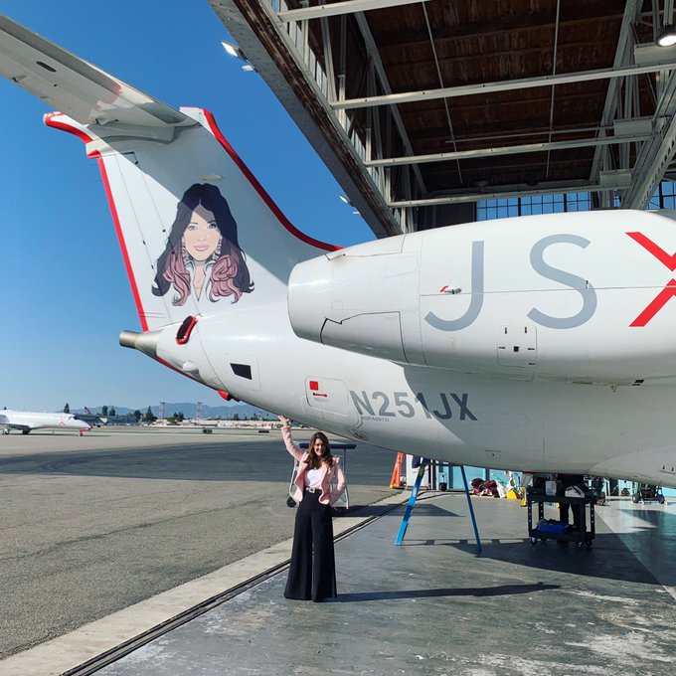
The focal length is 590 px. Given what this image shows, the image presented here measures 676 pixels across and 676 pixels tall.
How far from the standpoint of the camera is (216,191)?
666 centimetres

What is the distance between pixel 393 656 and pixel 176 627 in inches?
64.5

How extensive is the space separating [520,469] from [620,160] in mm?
8564

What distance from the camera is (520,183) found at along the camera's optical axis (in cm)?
1441

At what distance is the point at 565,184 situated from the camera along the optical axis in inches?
557

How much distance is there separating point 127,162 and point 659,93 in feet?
23.7

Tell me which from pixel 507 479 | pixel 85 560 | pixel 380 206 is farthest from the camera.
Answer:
pixel 507 479

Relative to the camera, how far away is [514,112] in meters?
11.4

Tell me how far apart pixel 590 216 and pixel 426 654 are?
10.9 ft

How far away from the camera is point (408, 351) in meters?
4.62

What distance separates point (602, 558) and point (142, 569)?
535 centimetres

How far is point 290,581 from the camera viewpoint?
16.9 ft

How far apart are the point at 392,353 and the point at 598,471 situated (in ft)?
7.48

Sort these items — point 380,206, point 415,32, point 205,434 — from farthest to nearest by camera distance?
point 205,434, point 380,206, point 415,32

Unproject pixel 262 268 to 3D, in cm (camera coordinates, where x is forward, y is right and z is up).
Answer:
(654, -83, 77)

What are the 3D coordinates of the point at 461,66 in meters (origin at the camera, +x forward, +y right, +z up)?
(9.92, 2.08, 4.57)

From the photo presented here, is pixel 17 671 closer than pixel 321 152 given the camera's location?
Yes

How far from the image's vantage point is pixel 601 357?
412 cm

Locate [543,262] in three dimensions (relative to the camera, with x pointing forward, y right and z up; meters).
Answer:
(4.24, 1.48, 0.54)

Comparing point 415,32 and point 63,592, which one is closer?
point 63,592

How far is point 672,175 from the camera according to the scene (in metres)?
13.1

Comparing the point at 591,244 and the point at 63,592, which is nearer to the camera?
the point at 591,244

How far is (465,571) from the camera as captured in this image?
627 cm
